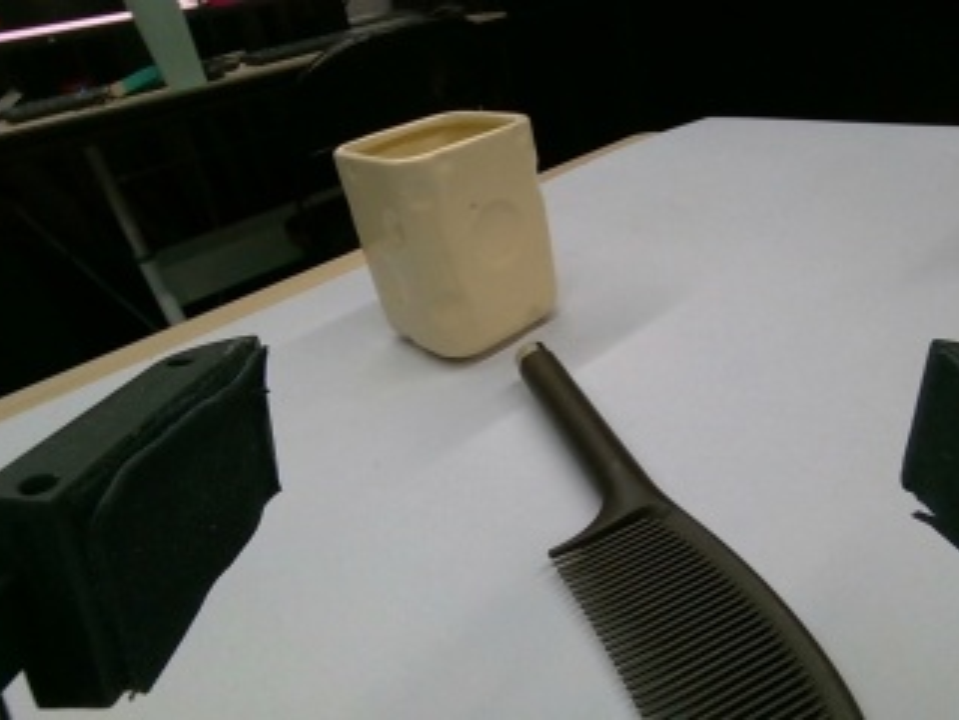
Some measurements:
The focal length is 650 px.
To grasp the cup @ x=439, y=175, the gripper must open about 9.7 cm.
